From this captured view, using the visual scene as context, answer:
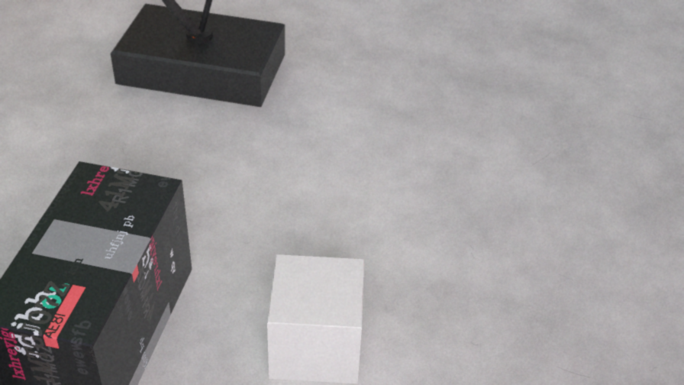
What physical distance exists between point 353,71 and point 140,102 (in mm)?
170

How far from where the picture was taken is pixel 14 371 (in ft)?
1.577

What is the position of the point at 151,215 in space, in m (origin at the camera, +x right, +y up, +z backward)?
(-0.105, -0.012, -0.516)

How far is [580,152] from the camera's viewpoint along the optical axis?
0.689m

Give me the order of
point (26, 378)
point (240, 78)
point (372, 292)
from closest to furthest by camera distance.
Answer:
point (26, 378), point (372, 292), point (240, 78)

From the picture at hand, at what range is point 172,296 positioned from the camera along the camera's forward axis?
55.9 centimetres

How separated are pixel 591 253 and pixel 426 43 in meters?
0.256

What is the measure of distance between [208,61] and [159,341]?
24.0 centimetres

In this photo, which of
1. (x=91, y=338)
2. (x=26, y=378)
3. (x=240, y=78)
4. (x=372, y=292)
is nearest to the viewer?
(x=91, y=338)

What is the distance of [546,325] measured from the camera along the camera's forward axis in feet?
1.862

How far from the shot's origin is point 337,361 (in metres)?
0.518

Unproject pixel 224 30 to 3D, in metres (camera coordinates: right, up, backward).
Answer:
(-0.092, 0.127, -0.733)

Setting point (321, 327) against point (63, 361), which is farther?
point (321, 327)

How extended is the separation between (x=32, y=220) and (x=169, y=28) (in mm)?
198

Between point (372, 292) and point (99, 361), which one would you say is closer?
point (99, 361)

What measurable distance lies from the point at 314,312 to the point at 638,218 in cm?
26.0

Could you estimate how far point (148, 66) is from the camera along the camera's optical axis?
0.709m

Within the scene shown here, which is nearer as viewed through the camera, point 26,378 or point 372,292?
point 26,378

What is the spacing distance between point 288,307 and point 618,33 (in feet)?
1.473

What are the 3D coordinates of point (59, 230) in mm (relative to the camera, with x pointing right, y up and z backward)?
(-152, -20, -505)

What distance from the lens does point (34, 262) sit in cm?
48.7

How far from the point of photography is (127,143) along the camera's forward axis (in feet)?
2.228

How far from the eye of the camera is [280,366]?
0.523m
